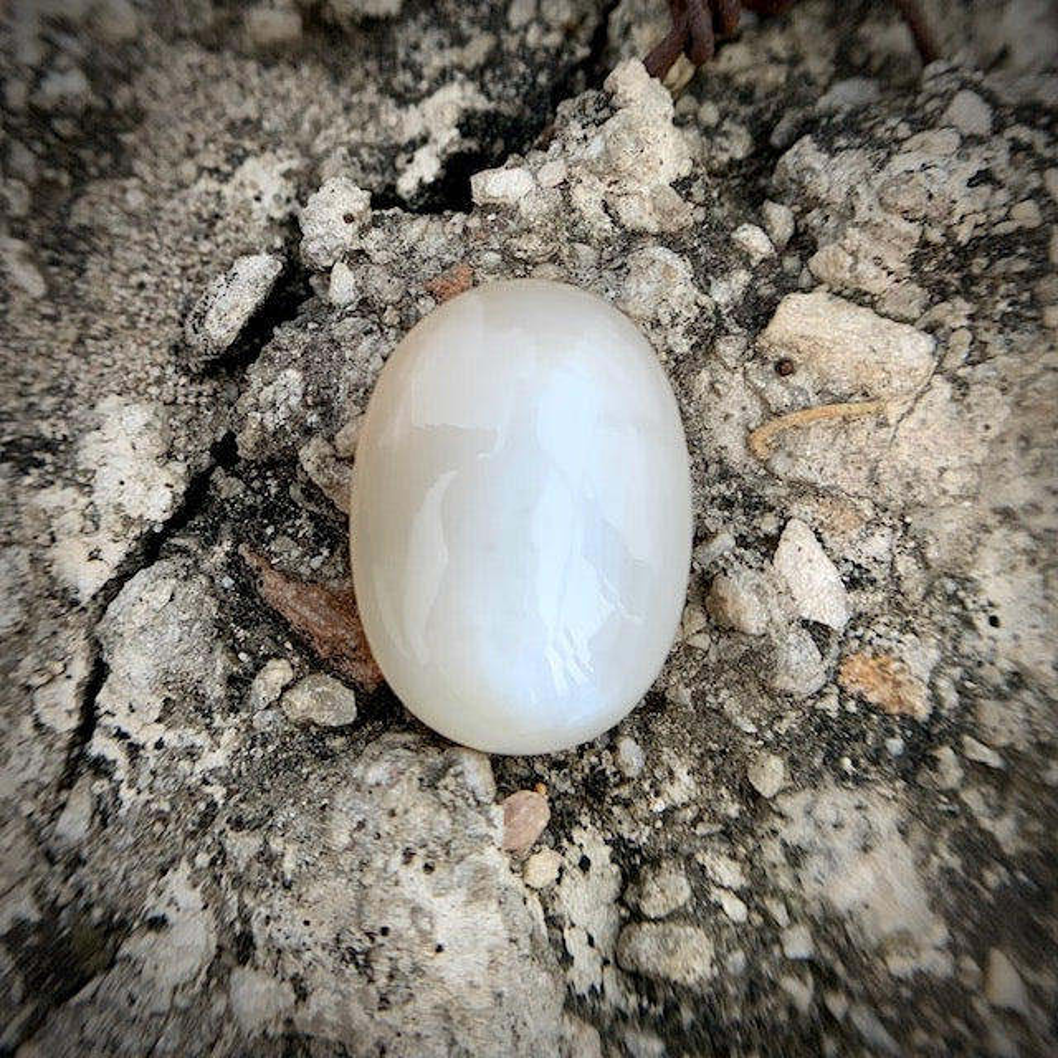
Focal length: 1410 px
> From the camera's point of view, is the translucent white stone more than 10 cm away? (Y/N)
N
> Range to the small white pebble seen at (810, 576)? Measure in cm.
about 5.5 cm
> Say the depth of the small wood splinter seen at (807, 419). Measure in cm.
about 5.6 cm
